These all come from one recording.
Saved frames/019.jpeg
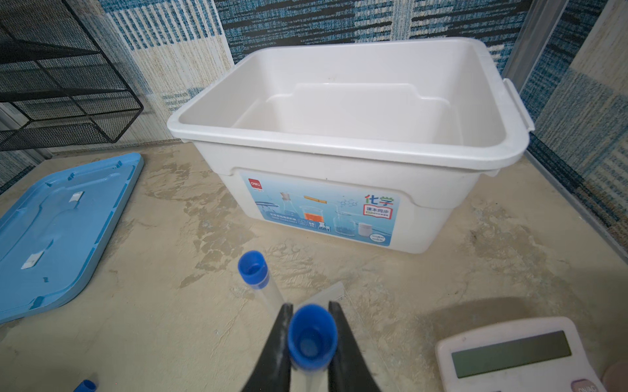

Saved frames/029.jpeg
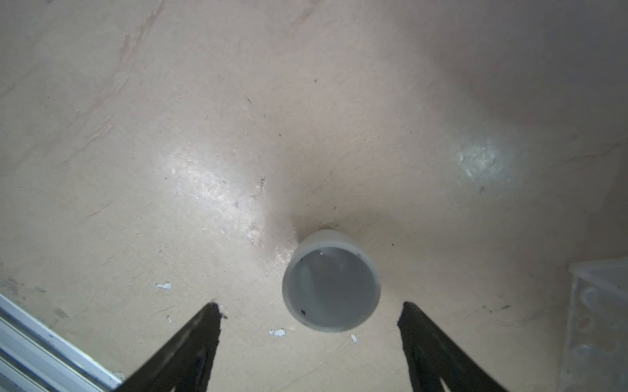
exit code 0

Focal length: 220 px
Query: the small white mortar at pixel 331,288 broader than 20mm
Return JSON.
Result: {"value": true}
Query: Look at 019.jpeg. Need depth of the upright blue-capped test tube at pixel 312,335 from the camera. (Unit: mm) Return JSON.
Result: {"value_mm": 73}
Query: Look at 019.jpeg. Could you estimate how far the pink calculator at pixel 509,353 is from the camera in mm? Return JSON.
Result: {"value_mm": 184}
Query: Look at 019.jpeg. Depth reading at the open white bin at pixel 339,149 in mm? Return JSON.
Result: {"value_mm": 173}
